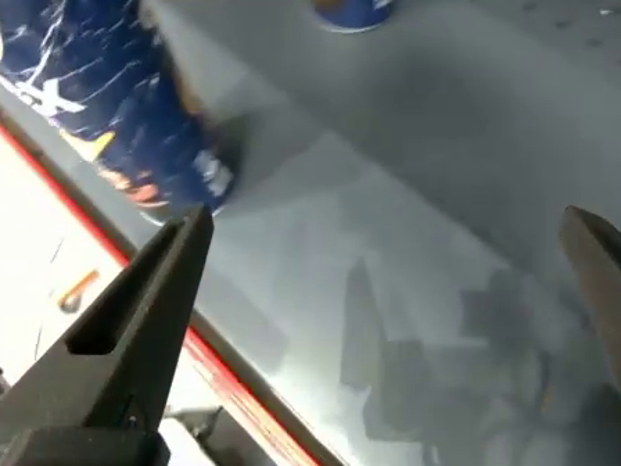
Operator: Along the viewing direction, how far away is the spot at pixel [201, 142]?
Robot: roughly 25.1 cm
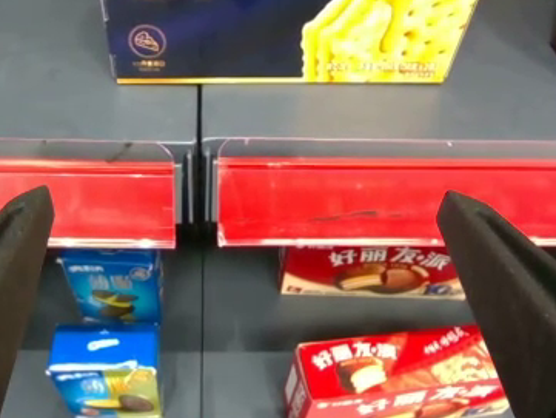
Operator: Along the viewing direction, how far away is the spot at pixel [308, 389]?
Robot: roughly 43.2 cm
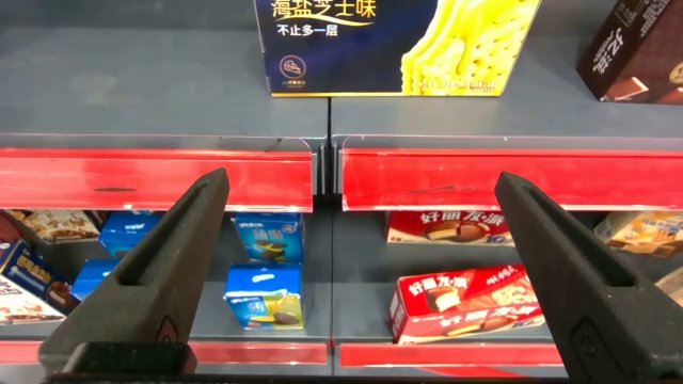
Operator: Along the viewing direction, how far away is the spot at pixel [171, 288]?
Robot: roughly 7.8 cm
